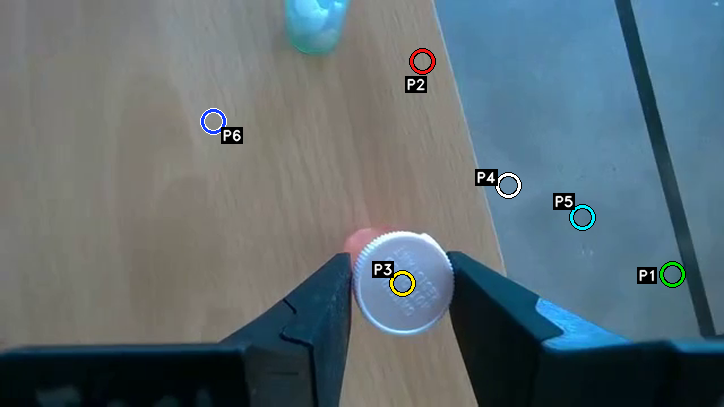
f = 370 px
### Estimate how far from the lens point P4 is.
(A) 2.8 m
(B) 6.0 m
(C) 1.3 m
(C)

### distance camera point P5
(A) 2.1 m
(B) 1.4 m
(B)

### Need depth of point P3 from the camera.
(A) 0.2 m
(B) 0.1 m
(B)

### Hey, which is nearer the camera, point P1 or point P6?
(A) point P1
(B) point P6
(B)

